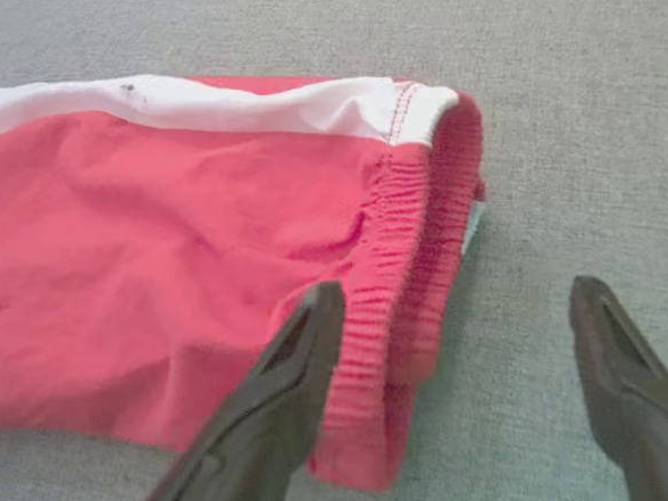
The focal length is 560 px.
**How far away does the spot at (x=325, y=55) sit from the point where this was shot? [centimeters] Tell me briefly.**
Relative to the camera, the spot at (x=325, y=55) sits at a depth of 27.1 cm.

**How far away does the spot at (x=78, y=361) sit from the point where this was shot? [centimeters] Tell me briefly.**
Relative to the camera, the spot at (x=78, y=361) sits at a depth of 18.3 cm.

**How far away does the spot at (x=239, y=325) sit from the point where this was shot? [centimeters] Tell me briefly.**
Relative to the camera, the spot at (x=239, y=325) sits at a depth of 16.6 cm.

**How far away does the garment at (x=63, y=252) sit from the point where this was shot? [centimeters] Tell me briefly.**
Relative to the camera, the garment at (x=63, y=252) sits at a depth of 20.7 cm.

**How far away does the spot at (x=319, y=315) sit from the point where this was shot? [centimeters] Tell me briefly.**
Relative to the camera, the spot at (x=319, y=315) sits at a depth of 9.9 cm.

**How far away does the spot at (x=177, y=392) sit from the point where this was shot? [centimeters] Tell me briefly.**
Relative to the camera, the spot at (x=177, y=392) sits at a depth of 16.5 cm.

